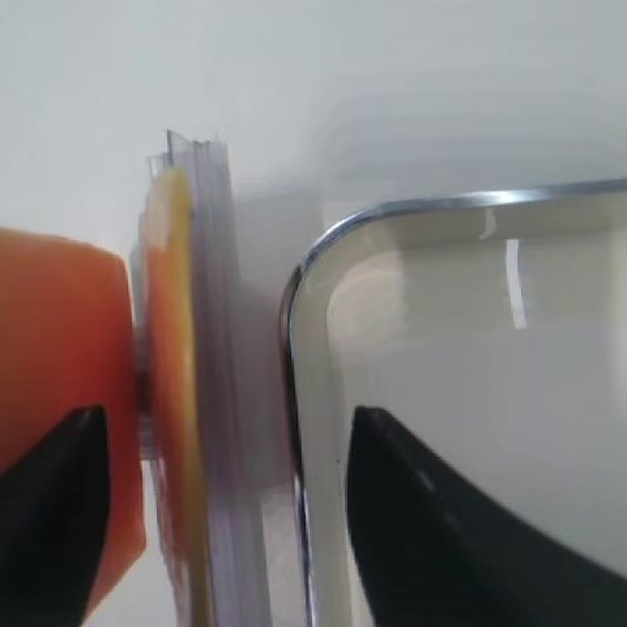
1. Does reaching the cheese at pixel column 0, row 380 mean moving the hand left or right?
To center on the cheese at pixel column 0, row 380, the arm must translate left.
